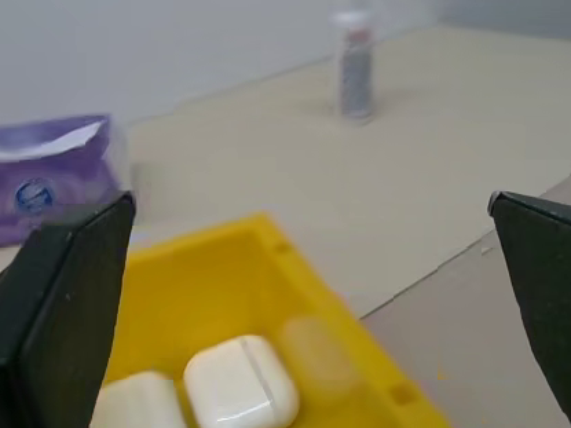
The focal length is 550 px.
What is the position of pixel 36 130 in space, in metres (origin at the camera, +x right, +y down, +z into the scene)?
(-0.201, -0.068, 0.425)

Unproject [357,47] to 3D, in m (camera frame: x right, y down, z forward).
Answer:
(0.066, -0.154, 0.498)

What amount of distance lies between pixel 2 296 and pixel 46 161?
0.341 m

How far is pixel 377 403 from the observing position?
163 mm

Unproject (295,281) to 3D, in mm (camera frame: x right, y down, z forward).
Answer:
(4, 26, 214)

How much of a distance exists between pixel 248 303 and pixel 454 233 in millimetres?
168

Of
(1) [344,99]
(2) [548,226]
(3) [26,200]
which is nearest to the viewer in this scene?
(2) [548,226]

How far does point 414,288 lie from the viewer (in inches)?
12.49

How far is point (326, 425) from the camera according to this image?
213 millimetres

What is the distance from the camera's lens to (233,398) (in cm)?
22.4

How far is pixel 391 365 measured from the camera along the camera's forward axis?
0.557ft

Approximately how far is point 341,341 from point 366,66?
0.382 m

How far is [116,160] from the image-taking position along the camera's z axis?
413 mm

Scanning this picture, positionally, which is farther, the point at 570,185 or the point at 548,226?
the point at 570,185

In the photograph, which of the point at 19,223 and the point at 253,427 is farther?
the point at 19,223

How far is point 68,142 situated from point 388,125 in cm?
30.7

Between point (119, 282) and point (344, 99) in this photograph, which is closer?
point (119, 282)

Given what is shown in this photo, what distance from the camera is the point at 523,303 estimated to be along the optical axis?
93 millimetres

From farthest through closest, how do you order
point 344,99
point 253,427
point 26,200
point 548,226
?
point 344,99
point 26,200
point 253,427
point 548,226

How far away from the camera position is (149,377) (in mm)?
240

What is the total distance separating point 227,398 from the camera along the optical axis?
0.225m

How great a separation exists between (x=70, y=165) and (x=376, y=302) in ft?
0.759
